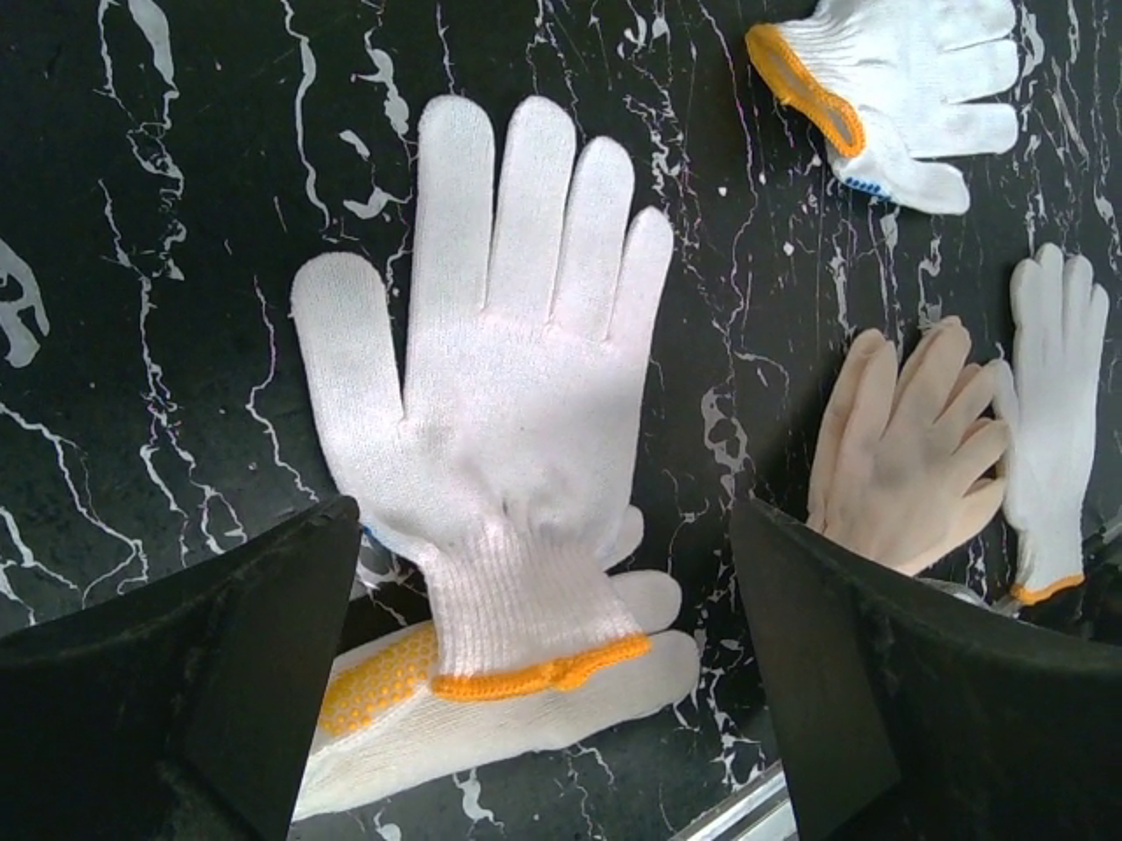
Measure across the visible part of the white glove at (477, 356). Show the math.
Physical size ≈ 19.8 cm
Opposite edges: (458, 698), (490, 129)
Apparent size = sqrt((490 - 458)^2 + (698 - 129)^2) = 570 px
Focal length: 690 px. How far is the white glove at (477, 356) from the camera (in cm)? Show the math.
Depth = focal length * physical size / apparent size = 690 * 19.8 / 570 = 24.0 cm
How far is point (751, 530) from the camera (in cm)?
13.7
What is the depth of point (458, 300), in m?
0.250
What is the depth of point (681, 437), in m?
0.311
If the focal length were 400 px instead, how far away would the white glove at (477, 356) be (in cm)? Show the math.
Depth = focal length * physical size / apparent size = 400 * 19.8 / 570 = 13.9 cm
